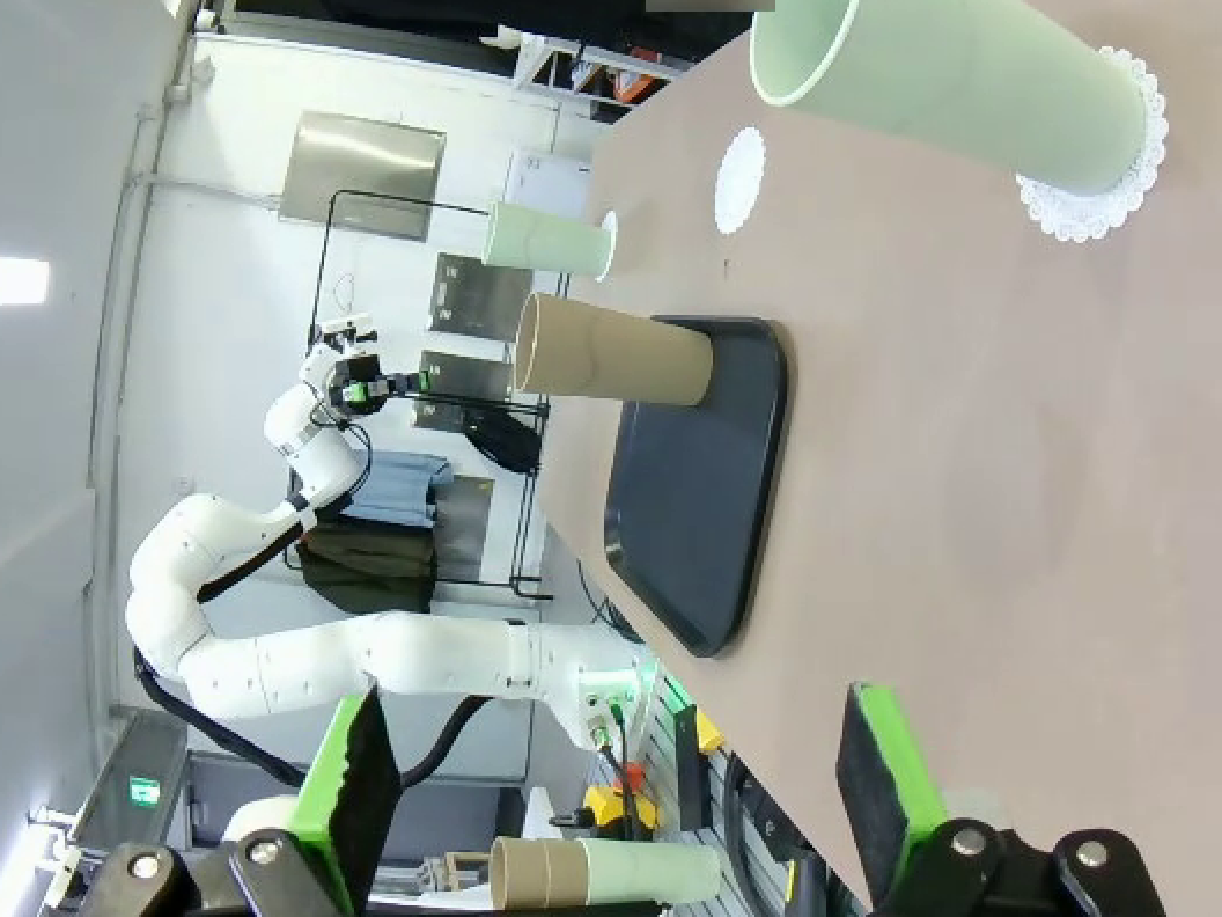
Q: If the photo were rotated 180 degrees, which side of the mint cup seen at (885, 38) would the tan cup seen at (577, 348) be on, right or left?
A: right
Q: Seen from in front of a backlit sign showing this photo, does the tan cup seen at (577, 348) appear to the right or left of the mint cup seen at (885, 38)?
A: left
Q: A robot must reject the incorrect claim about distance to the camera. Which does it reject: the mint cup seen at (885, 38) is nearer or the tan cup seen at (577, 348) is nearer?
A: the tan cup is nearer
